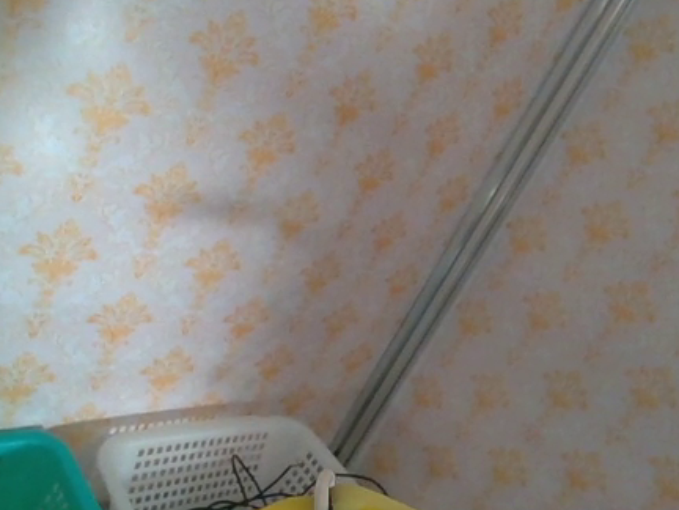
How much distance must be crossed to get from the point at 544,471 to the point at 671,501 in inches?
5.36

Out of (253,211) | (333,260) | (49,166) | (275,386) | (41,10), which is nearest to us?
(41,10)

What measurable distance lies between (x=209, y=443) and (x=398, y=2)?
465 mm

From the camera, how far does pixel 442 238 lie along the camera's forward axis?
778 millimetres

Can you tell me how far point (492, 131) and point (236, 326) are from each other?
36.4 cm

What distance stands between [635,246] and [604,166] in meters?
0.097

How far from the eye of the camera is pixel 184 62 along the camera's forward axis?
17.48 inches

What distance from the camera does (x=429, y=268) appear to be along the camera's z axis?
79.9cm

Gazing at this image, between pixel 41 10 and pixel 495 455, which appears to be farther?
pixel 495 455

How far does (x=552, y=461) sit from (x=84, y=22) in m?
0.650

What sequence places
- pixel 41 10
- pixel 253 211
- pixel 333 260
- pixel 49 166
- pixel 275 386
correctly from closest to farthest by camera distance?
pixel 41 10 < pixel 49 166 < pixel 253 211 < pixel 333 260 < pixel 275 386

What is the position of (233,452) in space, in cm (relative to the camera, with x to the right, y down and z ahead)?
(-11.7, 21.8, 66.9)

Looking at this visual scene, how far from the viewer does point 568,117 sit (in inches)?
28.80

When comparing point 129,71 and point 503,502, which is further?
point 503,502

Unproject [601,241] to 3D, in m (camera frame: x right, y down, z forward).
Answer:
(0.292, -0.014, 0.697)

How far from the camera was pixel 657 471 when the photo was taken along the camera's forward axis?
63.9 centimetres

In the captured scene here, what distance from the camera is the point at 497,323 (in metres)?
0.772

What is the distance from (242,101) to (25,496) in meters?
0.383

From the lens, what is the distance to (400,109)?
607mm

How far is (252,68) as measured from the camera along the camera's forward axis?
0.481 meters

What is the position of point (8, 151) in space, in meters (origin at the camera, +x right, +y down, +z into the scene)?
(-0.216, -0.067, 0.400)

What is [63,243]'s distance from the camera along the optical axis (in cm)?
46.0
